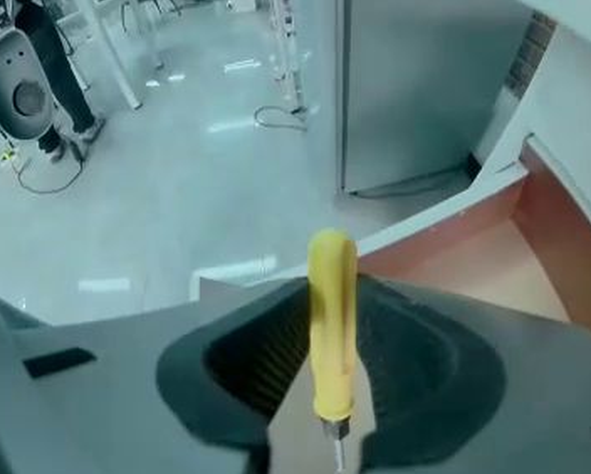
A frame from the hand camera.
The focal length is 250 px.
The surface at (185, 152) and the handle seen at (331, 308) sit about 117.5 cm from each other.
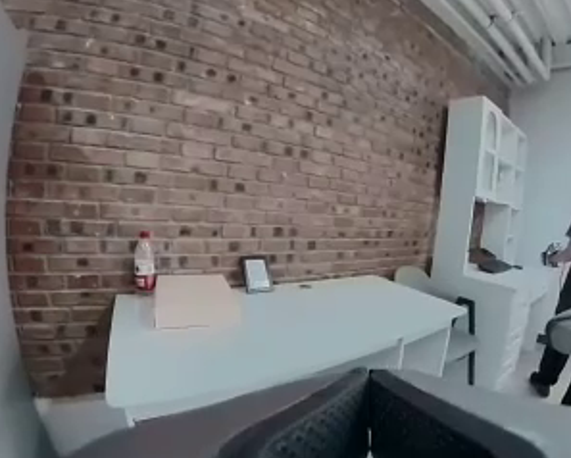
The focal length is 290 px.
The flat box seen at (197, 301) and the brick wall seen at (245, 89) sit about 81.6 cm from each other.
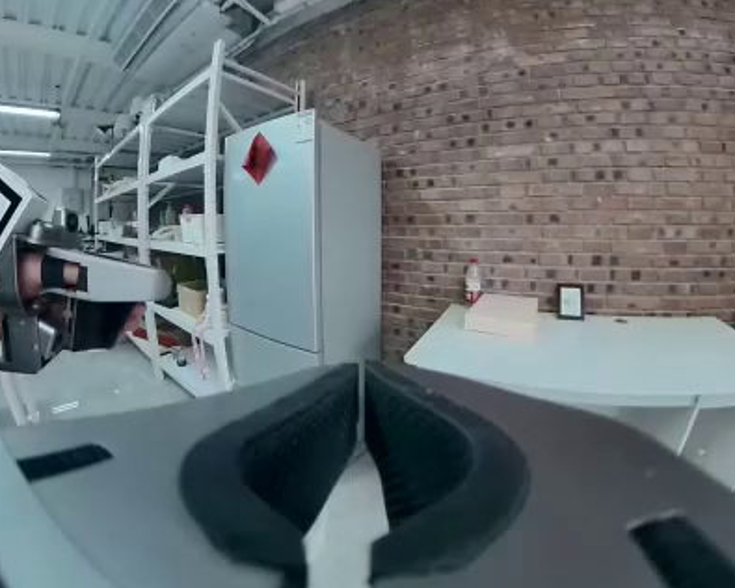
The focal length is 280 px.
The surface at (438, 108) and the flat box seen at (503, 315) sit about 98.8 cm from each other.
